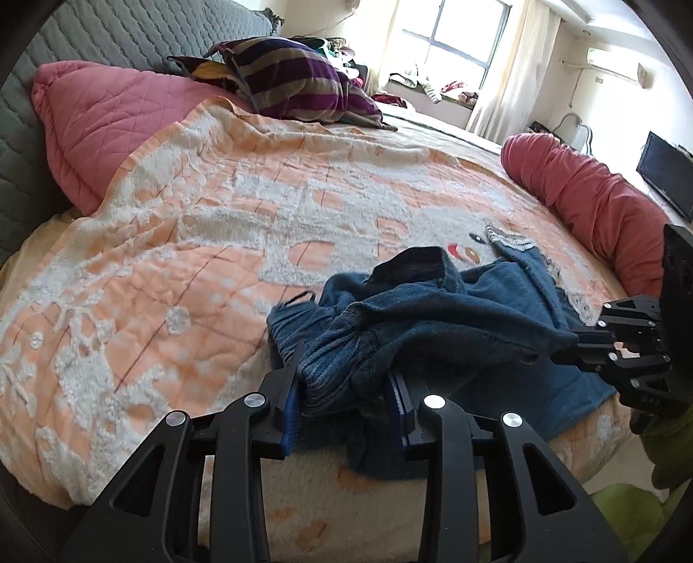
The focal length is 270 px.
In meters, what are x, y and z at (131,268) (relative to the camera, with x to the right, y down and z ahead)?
(-0.200, -0.016, 0.190)

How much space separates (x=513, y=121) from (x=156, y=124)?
11.012 ft

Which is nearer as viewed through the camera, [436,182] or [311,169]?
[311,169]

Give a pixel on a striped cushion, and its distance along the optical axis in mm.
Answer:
(290, 82), 498 mm

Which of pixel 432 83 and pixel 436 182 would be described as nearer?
pixel 436 182

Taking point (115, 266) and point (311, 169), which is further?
point (311, 169)

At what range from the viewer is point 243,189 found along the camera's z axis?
343 mm

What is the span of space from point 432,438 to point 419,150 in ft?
2.184

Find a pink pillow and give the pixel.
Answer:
(108, 121)

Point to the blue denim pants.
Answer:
[438, 312]

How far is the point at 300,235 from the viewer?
298mm

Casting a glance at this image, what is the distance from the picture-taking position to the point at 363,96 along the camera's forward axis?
2.378 ft

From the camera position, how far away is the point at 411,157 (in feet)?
1.863

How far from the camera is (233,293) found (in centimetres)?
21.0

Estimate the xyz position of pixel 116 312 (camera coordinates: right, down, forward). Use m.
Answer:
(-0.183, 0.022, 0.155)

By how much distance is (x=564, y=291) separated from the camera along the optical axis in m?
0.343

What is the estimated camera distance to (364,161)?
0.511 meters

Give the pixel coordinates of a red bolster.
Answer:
(598, 204)

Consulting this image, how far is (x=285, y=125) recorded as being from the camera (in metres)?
0.512

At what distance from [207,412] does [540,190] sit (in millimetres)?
1051

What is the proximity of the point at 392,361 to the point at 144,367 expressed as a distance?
0.540ft
